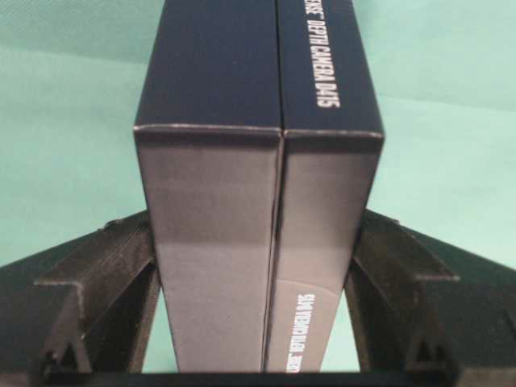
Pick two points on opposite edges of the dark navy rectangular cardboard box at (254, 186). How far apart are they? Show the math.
Physical size ≈ 4.5 cm
Opposite edges: (143, 186), (371, 186)
Apparent size = 371 - 143 = 228 px
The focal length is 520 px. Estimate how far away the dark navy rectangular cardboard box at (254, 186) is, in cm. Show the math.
Distance from the camera = focal length × physical size / apparent size = 520 × 4.5 / 228 = 10.3 cm
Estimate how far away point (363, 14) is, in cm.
24.0
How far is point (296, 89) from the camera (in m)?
0.101
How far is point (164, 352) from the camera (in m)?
0.333
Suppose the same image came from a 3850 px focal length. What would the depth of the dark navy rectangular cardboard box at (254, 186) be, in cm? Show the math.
Distance from the camera = focal length × physical size / apparent size = 3850 × 4.5 / 228 = 76.0 cm
